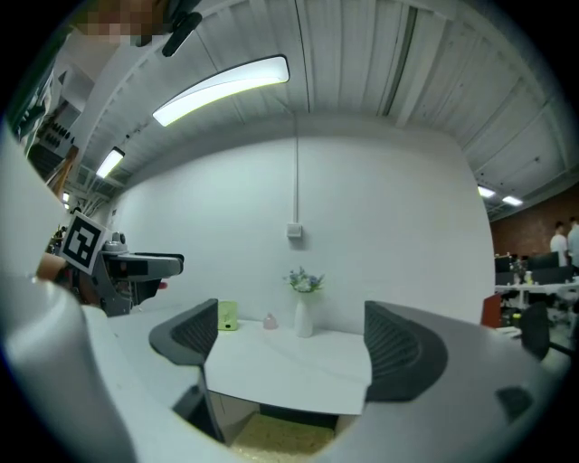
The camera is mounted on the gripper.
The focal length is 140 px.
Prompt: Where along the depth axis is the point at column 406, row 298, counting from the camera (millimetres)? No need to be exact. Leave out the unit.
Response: 667

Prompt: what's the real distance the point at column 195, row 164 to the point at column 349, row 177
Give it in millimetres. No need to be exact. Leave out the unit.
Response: 1543

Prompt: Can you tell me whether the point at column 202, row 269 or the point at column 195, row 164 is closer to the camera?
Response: point at column 202, row 269

